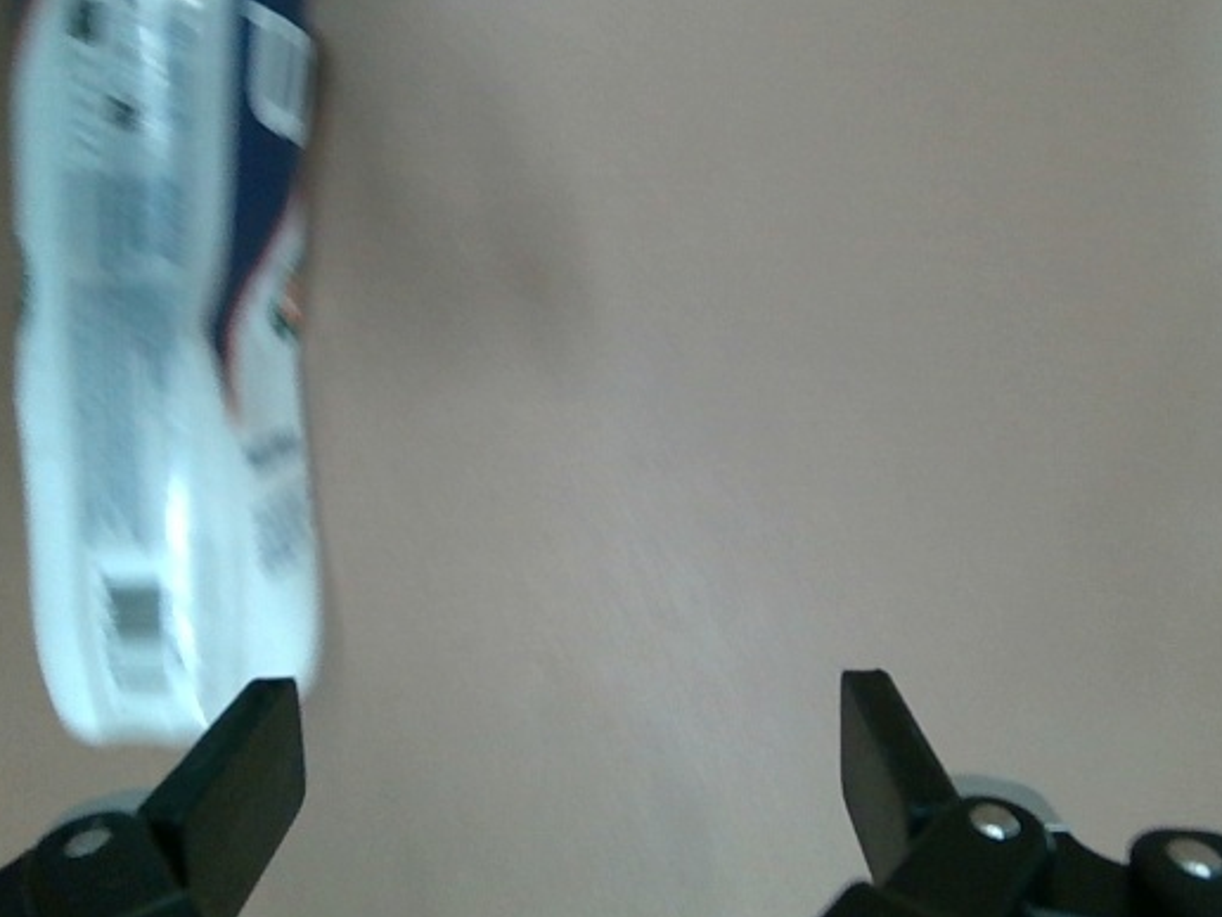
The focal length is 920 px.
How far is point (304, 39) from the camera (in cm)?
25.6
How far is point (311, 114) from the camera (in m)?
0.288
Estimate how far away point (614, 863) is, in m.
0.330
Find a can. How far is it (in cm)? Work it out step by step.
Pixel: (162, 60)
Endpoints: (23, 314), (300, 310)
Apparent size = √((300 − 23)² + (314 − 310)²) = 277 px
True size ≈ 7.2 cm
Depth = focal length × true size ÷ apparent size = 920 × 7.2 ÷ 277 = 23.9 cm
